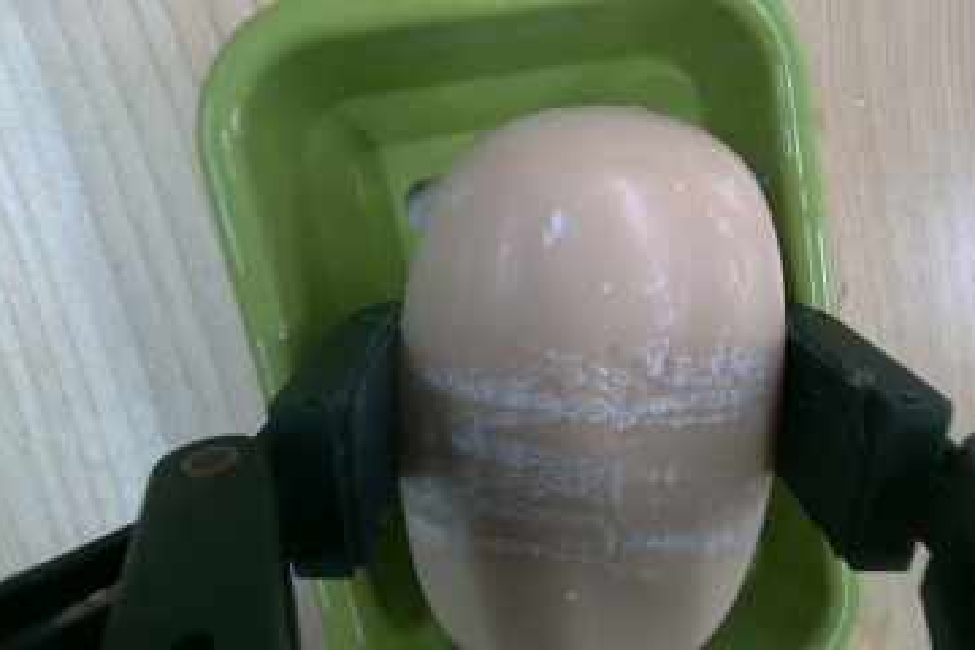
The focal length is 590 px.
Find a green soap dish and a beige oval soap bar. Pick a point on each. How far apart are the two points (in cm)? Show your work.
Green soap dish: pixel (356, 88), depth ≈ 9.9 cm
Beige oval soap bar: pixel (594, 307), depth ≈ 7.3 cm
Offset across the image ≈ 5.4 cm
Depth offset = 9.9 - 7.3 = 2.6 cm
Distance = sqrt(offset across the image^2 + depth offset^2) = sqrt(5.4^2 + 2.6^2) = 6.0 cm
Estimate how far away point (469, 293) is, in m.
0.077
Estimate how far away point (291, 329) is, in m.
0.087
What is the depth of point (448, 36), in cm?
8.6
